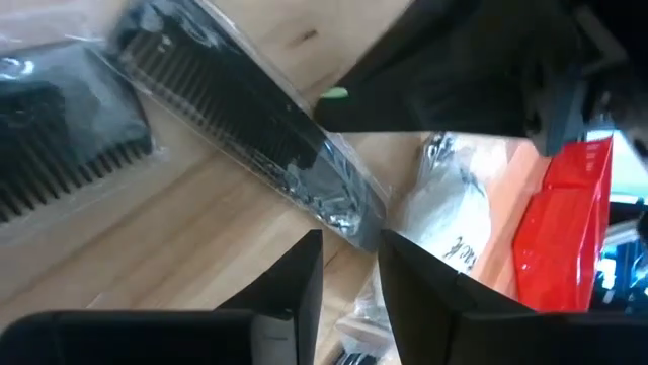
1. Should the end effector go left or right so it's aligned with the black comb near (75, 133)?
left
